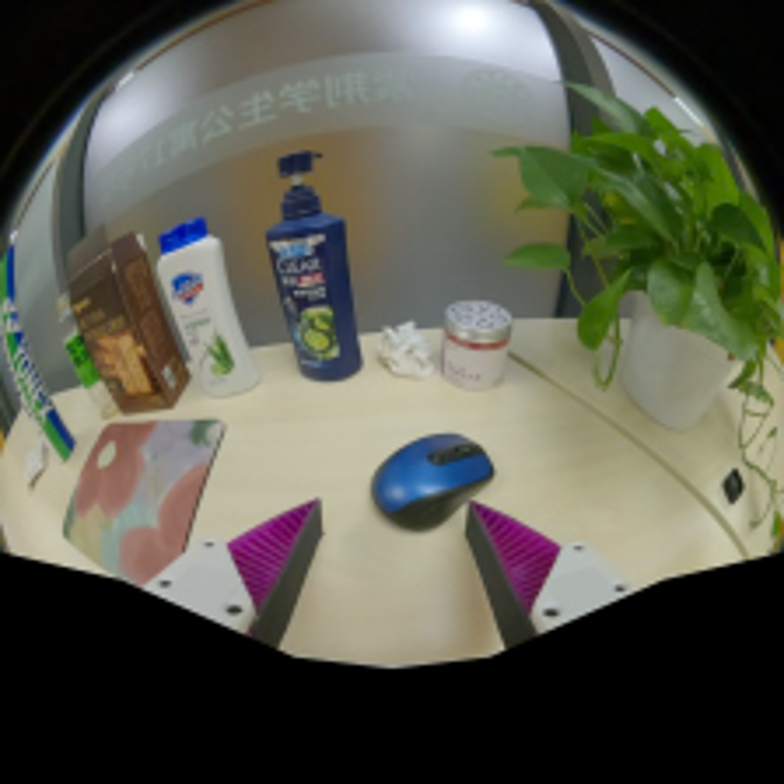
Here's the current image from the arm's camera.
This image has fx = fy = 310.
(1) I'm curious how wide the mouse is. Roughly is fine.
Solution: about 5 cm
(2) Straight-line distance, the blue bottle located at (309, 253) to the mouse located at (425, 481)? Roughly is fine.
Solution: about 20 cm
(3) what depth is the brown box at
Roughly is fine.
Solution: about 26 cm
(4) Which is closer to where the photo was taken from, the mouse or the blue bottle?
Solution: the mouse
